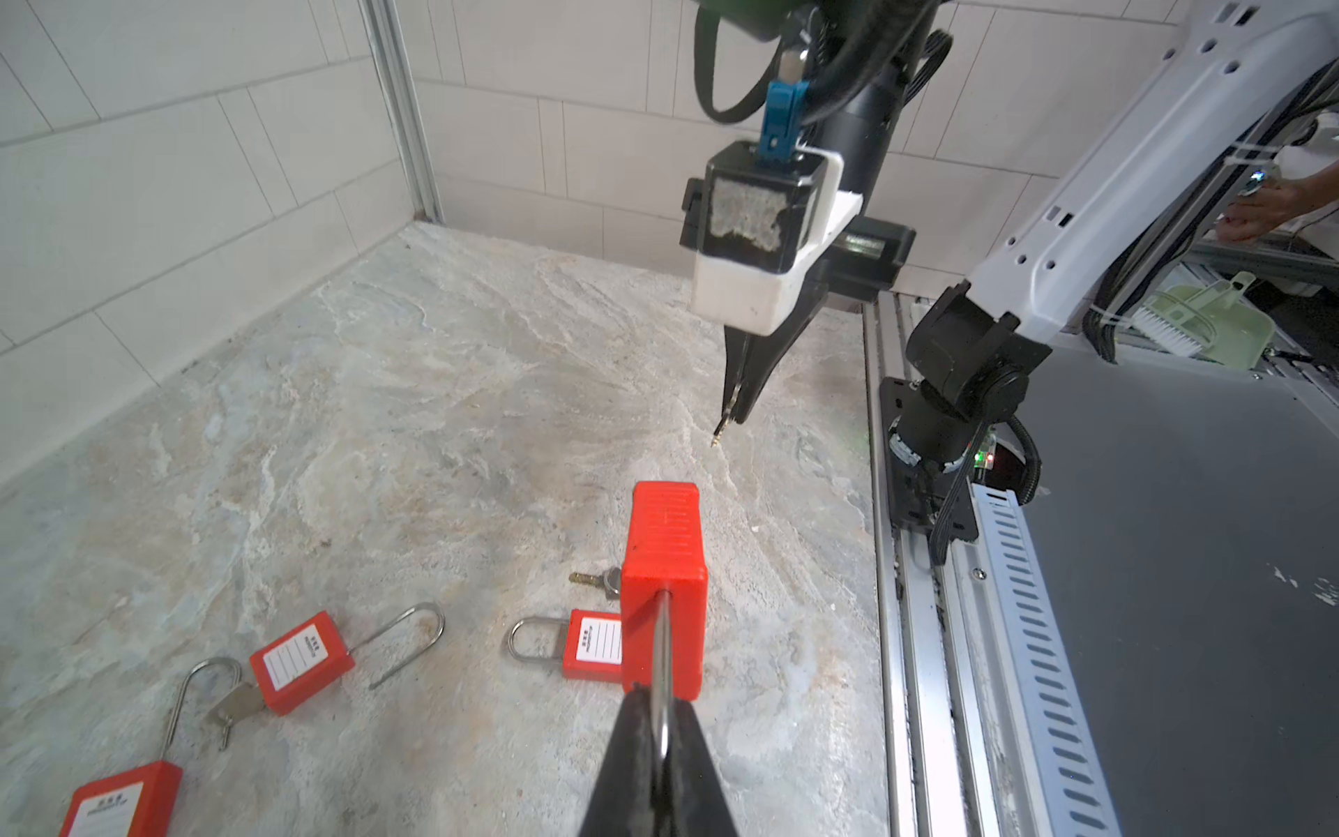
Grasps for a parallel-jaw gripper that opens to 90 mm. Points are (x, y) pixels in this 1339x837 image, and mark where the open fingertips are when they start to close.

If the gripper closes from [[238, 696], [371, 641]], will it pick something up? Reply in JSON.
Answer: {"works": false, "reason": "blocked"}

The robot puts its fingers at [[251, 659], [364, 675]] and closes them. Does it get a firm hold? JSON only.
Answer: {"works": true}

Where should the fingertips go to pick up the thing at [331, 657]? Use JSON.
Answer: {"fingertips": [[273, 631], [330, 711]]}

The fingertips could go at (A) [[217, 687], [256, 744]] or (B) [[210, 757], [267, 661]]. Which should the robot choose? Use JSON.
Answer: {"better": "A", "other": "blocked"}

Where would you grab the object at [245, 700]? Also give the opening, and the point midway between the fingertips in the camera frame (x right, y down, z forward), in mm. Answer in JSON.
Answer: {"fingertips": [[224, 686], [249, 741]], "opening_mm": 44, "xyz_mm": [-255, 156, 291]}

